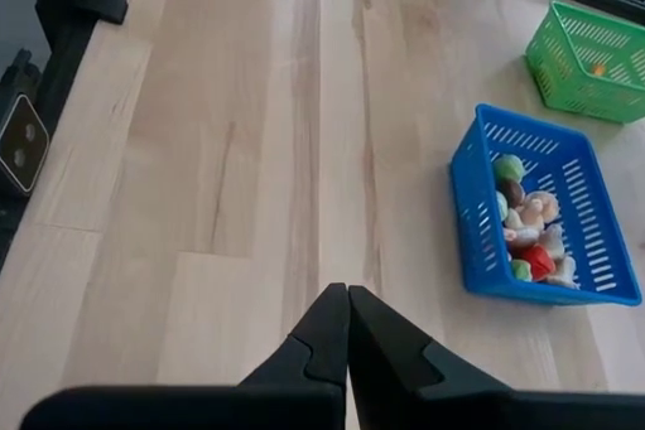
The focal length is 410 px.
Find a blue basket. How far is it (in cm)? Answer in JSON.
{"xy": [552, 146], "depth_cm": 35.5}
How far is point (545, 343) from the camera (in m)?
0.313
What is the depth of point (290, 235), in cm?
28.8
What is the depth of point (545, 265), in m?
0.314
